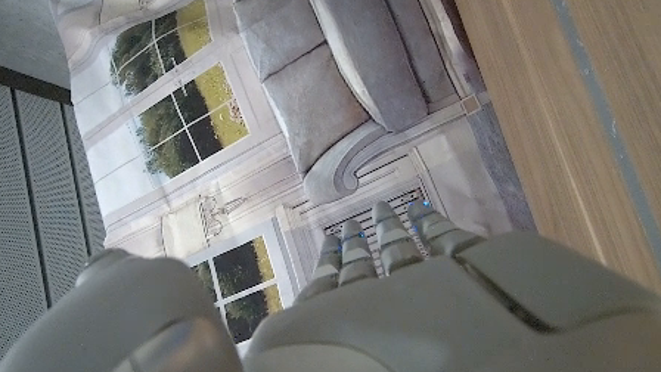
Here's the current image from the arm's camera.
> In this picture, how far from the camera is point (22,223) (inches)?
44.9
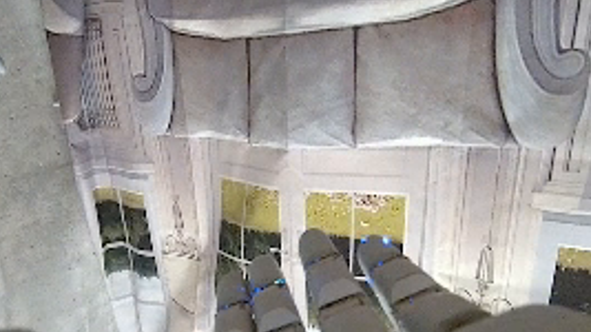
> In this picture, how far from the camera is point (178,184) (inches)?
36.6
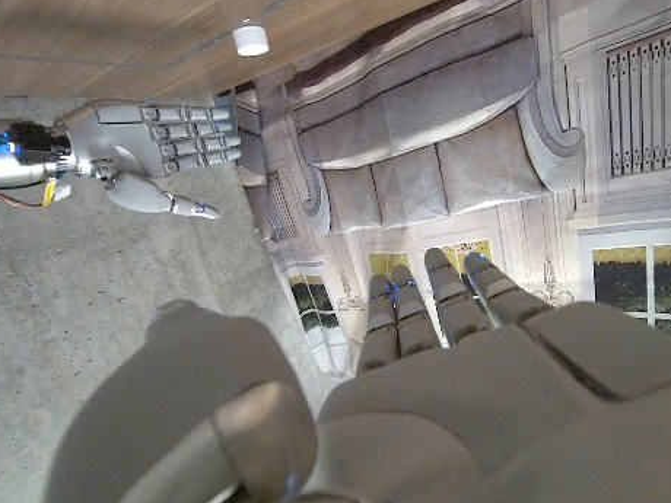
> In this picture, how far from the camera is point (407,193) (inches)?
28.4
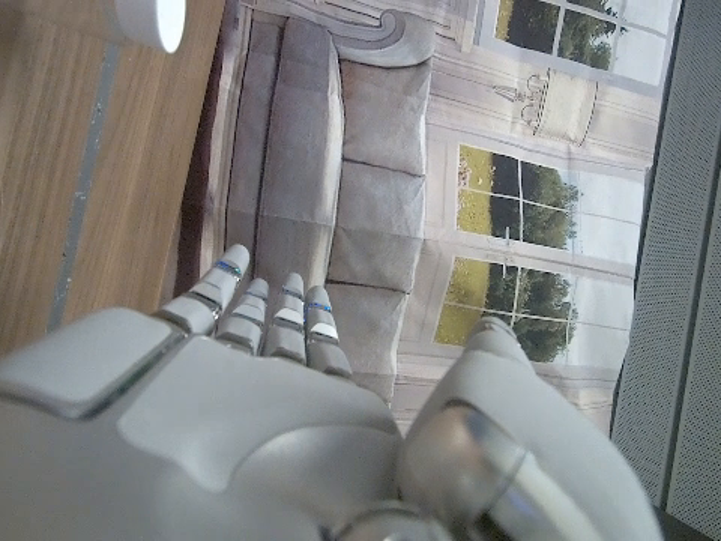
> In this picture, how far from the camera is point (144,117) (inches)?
13.1
